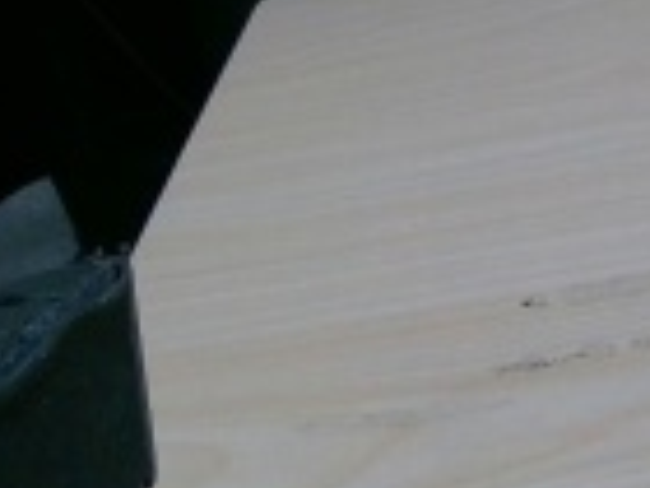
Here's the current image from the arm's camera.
### Identify the one closer to the camera: point (396,197) or point (531,406).
point (531,406)

### Identify the one closer to the camera: point (536,411) or point (424,248).
point (536,411)

### Identify the one closer to the camera: point (308,67) or point (155,402).
point (155,402)

### Depth of point (322,471) from the viewer, in cm? Just the number.
22.9

### Please determine how far apart point (531,406) and point (308,67) are. In cm, please. Just the number.
25.6

